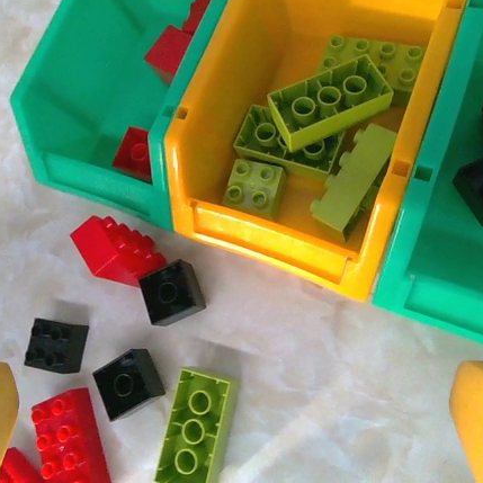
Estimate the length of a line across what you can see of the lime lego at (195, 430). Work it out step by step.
Physical span ~ 3.5 cm
Endpoints: (168, 424), (227, 438)
Apparent span = sqrt((227 - 168)**2 + (438 - 424)**2) = 61 px
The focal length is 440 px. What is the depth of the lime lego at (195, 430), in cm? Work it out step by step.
Depth = focal length * physical span / apparent span = 440 * 3.5 / 61 = 25.2 cm
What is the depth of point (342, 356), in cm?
25.6
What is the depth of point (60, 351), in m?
0.289
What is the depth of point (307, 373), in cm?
25.9
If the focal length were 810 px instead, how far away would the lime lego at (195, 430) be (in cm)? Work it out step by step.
Depth = focal length * physical span / apparent span = 810 * 3.5 / 61 = 46.5 cm
